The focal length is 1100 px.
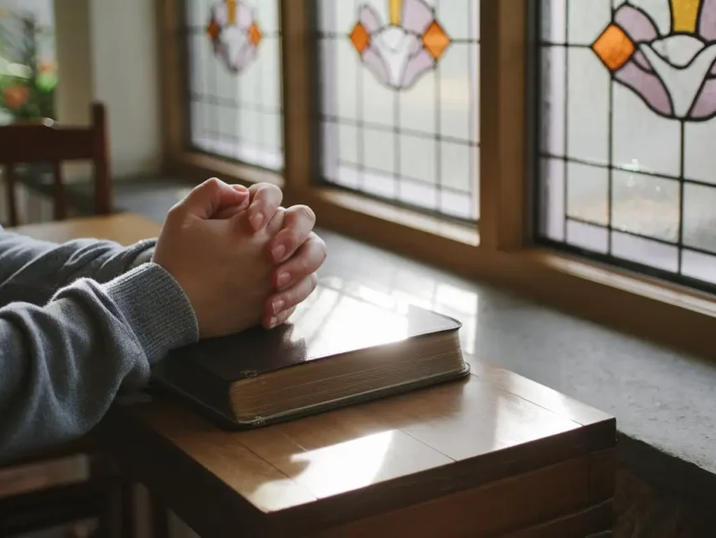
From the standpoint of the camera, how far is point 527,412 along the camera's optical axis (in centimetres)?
98

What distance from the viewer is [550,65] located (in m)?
1.87

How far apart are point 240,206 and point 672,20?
803 mm

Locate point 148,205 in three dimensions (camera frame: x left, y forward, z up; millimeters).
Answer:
(536, 2827, 162)

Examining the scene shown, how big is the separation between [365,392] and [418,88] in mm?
1347

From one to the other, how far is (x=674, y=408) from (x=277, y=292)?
0.54 m

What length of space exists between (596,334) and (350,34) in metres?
1.12

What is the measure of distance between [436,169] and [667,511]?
108cm

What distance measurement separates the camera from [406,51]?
2.28m

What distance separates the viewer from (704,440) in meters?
1.22

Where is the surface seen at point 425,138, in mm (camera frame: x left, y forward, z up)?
(-140, 2259, 269)

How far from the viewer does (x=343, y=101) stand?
2562mm

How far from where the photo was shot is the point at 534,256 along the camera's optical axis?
1.88 meters

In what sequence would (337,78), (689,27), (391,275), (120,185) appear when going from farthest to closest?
(120,185), (337,78), (391,275), (689,27)

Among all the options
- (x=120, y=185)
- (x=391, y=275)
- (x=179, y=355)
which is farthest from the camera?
(x=120, y=185)

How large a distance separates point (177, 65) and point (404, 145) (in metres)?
1.25

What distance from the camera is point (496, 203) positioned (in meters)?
1.91

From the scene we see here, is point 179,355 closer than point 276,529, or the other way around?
point 276,529

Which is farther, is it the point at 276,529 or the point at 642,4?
the point at 642,4

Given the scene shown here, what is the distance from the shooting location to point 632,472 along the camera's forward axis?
1243 mm

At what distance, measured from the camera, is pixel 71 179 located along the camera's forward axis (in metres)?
3.25

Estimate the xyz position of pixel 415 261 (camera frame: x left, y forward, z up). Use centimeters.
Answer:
(-11, 215, 1)

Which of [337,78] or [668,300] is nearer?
[668,300]
